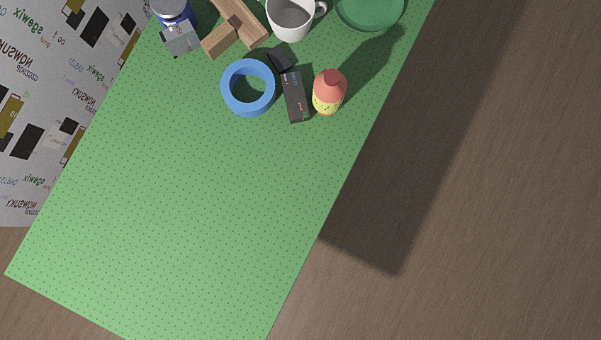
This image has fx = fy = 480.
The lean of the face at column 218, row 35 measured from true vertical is 89 deg.
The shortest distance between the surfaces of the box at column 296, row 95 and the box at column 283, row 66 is 0.9 cm.
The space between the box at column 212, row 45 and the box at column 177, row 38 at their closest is 1.4 cm.
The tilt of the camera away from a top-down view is 7 deg.
